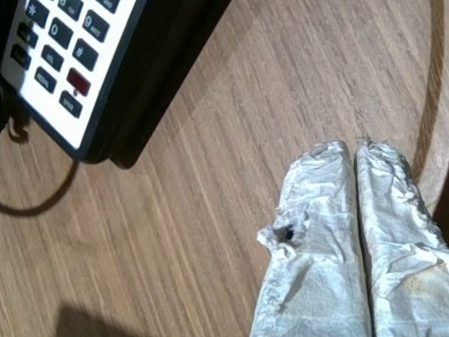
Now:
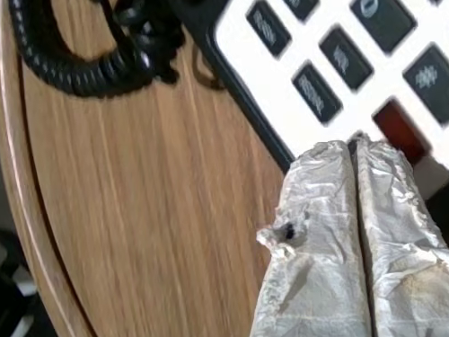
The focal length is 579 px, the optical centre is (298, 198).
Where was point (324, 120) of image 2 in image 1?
[52, 92]
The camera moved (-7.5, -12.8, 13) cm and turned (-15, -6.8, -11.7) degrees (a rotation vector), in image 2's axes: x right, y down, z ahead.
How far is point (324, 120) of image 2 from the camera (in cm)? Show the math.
Match in image 1: (52, 92)
Lens distortion: small
Without the rotation = (52, 92) rotated by (15, 6.8, 11.7) degrees = (153, -113)
Disparity in y = -113 - 120 = -233 px
Pixels from centre = -113 - 198 = -311 px
Depth = (focal length · move down - pixels from centre · move ahead) / disparity = (579 · (-12.8) - (-311) · 13) / (-233) = (-7411.2 - (-4043)) / (-233) = -3368.2 / (-233) = 14.5 cm
